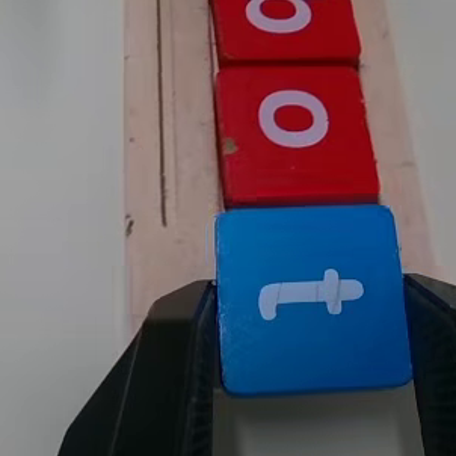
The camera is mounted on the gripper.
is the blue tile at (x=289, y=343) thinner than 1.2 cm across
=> Nope.
